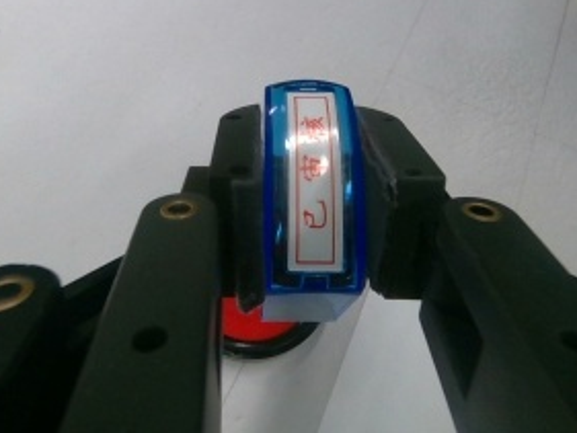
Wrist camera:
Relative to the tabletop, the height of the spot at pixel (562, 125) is zero centimetres.
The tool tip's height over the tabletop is eleven centimetres.
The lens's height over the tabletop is twenty centimetres.
